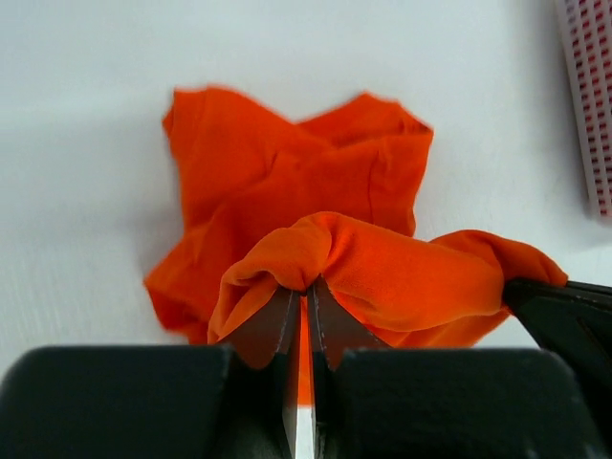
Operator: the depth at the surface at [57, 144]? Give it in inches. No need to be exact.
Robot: 10 inches.
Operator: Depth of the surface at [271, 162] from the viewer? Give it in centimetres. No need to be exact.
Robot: About 27 centimetres from the camera.
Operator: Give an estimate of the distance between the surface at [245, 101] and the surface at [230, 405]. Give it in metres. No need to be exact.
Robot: Looks like 0.26 metres.
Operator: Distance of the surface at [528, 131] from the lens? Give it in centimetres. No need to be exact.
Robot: 37 centimetres from the camera.
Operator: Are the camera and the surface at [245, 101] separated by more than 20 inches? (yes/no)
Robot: No
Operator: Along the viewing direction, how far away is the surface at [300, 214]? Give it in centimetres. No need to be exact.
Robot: 27 centimetres from the camera.
